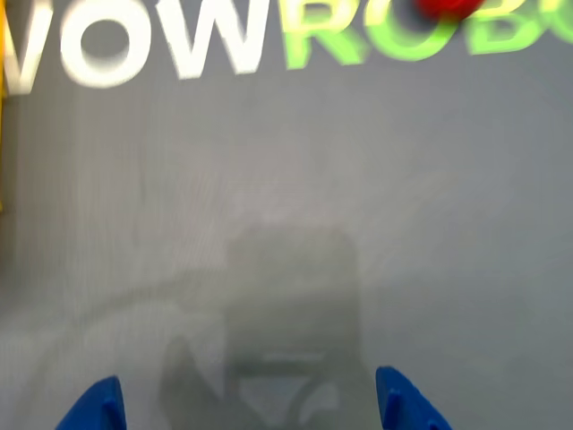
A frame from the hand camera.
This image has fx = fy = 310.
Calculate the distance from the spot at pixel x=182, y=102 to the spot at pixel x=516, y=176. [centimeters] About 15.8cm
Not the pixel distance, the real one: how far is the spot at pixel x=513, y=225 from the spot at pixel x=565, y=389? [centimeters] About 8.0cm
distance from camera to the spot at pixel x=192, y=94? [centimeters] About 14.0cm
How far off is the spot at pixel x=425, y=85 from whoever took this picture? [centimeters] About 14.6cm
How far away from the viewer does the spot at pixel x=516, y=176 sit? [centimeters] About 14.6cm
